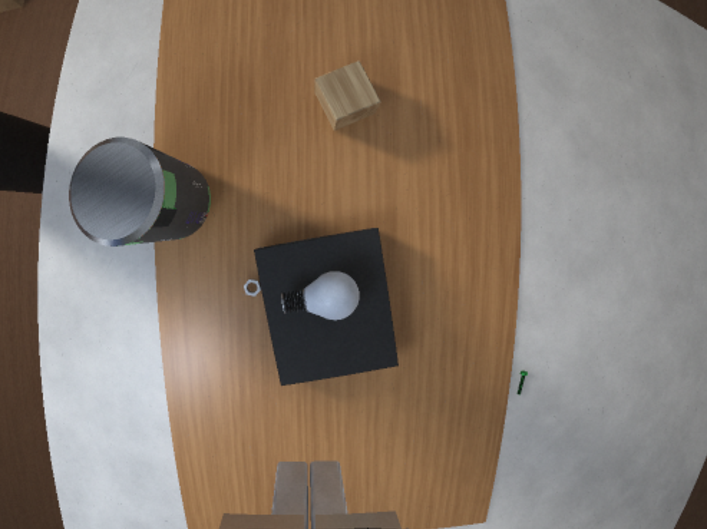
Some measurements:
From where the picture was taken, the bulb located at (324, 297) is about 29 centimetres away.
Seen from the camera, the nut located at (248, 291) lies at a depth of 35 centimetres.
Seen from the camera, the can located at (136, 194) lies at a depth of 22 centimetres.
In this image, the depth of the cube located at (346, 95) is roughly 31 centimetres.
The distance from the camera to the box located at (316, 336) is 33 centimetres.
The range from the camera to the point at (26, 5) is 107 centimetres.
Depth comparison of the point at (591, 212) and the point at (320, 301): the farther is the point at (591, 212).
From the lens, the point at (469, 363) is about 38 centimetres away.
